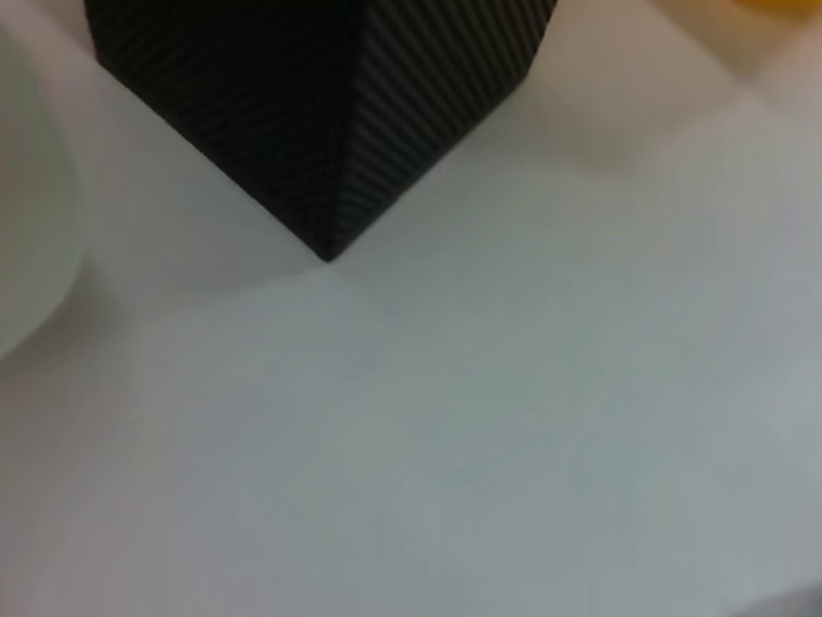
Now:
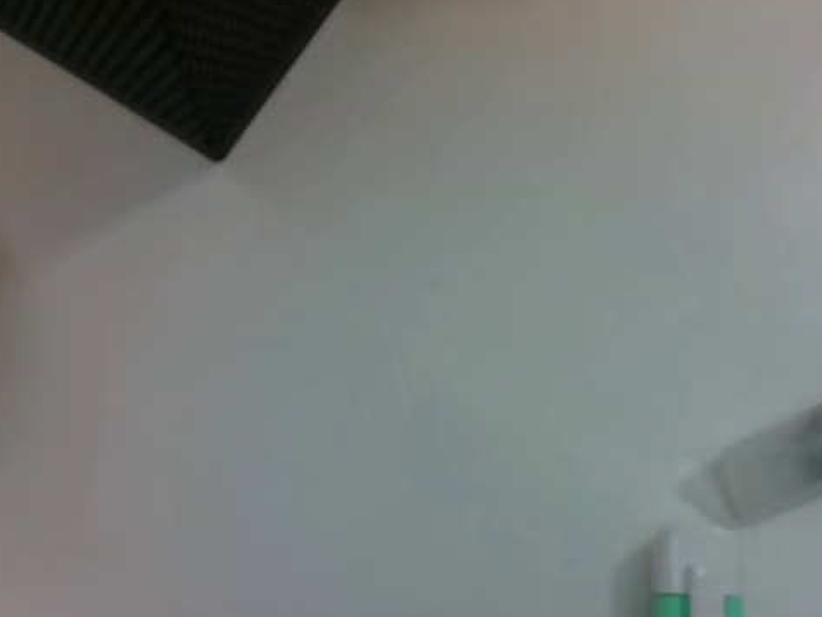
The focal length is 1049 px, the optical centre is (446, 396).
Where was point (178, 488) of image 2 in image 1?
[245, 555]
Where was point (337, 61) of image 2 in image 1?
[447, 194]
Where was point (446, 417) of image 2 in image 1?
[500, 531]
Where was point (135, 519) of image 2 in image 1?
[200, 578]
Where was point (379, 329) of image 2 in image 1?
[450, 439]
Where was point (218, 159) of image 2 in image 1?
[328, 260]
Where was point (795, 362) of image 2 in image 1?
[818, 535]
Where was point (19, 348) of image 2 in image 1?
[119, 399]
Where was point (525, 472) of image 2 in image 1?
[565, 595]
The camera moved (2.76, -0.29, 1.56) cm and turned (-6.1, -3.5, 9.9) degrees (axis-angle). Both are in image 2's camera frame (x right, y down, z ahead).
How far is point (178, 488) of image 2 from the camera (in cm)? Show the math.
Match in image 1: (245, 555)
Lens distortion: small
Without the rotation = (245, 555) rotated by (6.1, 3.5, -9.9) degrees = (333, 468)
Shift in x = 333 - 178 = 155 px
Pixels from centre = 333 - 446 = -113 px
Depth = (focal length * move right - pixels from centre * move ahead) / shift = (1049 * 2.76 - (-113) * 1.56) / 155 = (2895.24 - (-176.28)) / 155 = 3071.52 / 155 = 19.8 cm
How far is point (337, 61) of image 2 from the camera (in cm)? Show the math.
Match in image 1: (447, 194)
Lens distortion: small
Without the rotation = (447, 194) rotated by (6.1, 3.5, -9.9) degrees = (466, 73)
Shift in x = 466 - 337 = 129 px
Pixels from centre = 466 - 446 = 20 px
Depth = (focal length * move right - pixels from centre * move ahead) / shift = (1049 * 2.76 - 20 * 1.56) / 129 = (2895.24 - 31.2) / 129 = 2864.04 / 129 = 22.2 cm
